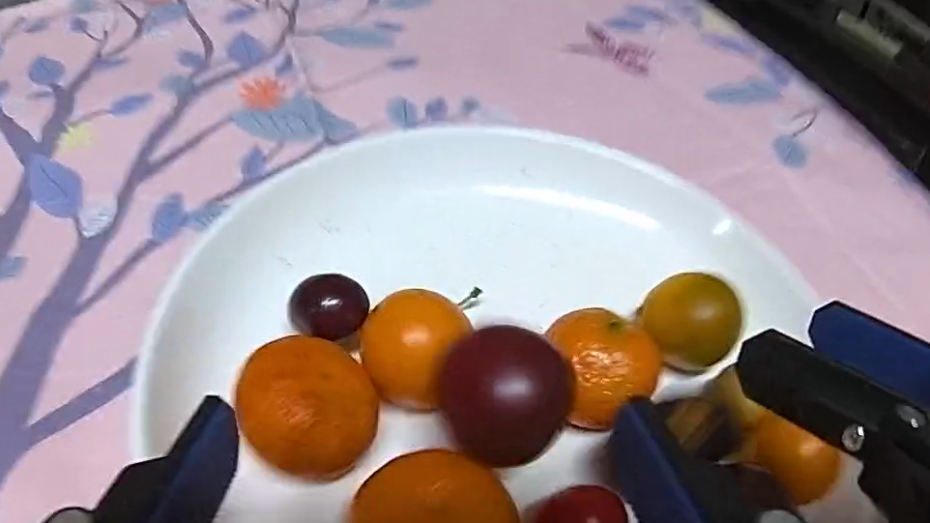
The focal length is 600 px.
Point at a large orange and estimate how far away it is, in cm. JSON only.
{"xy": [305, 400], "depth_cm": 15.6}
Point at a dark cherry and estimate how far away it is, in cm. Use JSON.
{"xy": [505, 387], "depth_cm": 15.9}
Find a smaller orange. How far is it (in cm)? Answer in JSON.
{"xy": [612, 357], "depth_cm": 18.0}
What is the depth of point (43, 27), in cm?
37.2
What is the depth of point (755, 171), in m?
0.311
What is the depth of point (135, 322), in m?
0.213
